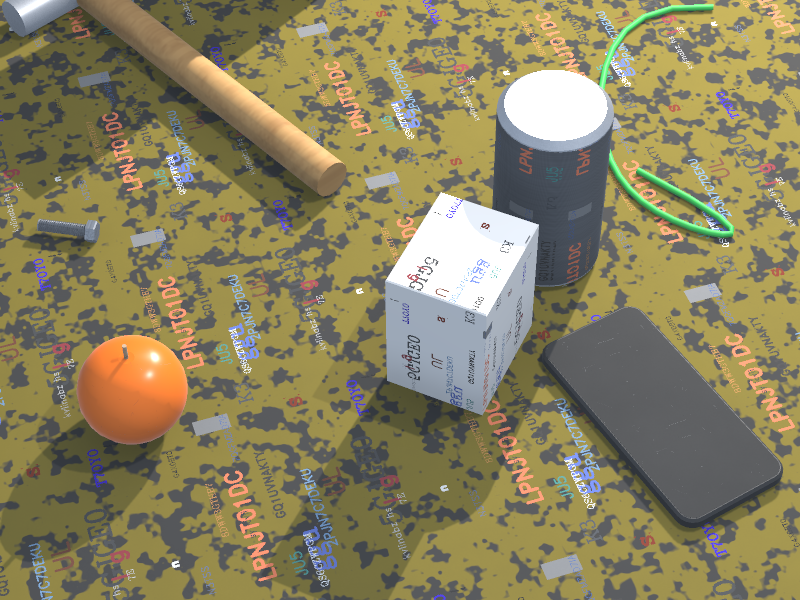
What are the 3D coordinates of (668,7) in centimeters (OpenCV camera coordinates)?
(18.5, -20.1, 128.3)

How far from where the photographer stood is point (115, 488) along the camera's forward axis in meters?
1.03

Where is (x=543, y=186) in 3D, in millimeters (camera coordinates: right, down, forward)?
(81, -64, 1054)

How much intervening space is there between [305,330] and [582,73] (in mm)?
285

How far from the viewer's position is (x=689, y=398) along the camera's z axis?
41.60 inches

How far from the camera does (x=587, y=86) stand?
3.476 ft

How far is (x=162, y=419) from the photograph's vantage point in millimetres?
1019

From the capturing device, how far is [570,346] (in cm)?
108.2

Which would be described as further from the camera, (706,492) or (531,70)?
(531,70)

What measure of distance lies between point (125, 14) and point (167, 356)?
1.051 feet

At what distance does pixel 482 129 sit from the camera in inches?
47.71

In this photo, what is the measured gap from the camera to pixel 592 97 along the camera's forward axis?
41.48 inches

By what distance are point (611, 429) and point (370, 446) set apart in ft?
0.44

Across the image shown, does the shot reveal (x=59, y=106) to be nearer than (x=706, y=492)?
No

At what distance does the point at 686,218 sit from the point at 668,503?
0.725 ft

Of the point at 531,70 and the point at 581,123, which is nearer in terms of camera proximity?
the point at 581,123

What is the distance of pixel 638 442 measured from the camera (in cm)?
103.7
